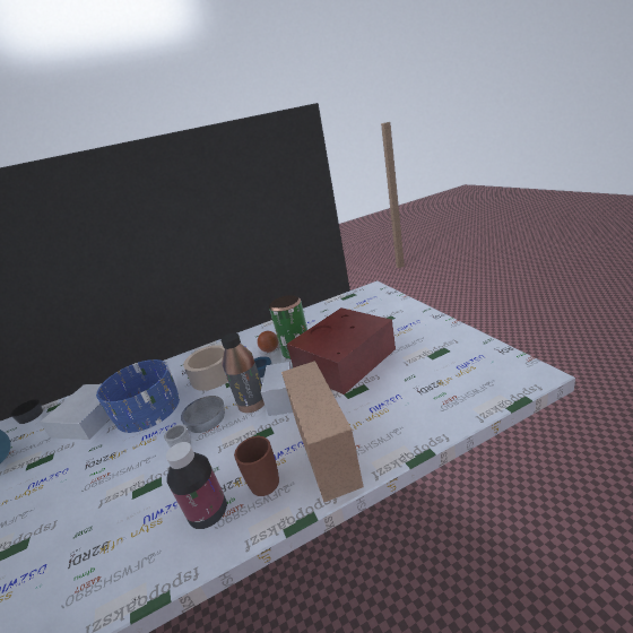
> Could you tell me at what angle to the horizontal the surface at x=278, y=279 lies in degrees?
90
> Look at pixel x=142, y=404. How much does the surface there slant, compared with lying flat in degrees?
88
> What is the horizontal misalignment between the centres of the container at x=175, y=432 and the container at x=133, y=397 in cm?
15.3
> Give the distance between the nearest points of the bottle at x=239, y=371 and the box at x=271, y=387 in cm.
0.9
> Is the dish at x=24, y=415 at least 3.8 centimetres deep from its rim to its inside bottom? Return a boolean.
false
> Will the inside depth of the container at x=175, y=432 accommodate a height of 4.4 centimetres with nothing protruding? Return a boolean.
false
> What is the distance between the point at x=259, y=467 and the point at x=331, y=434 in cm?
11.2
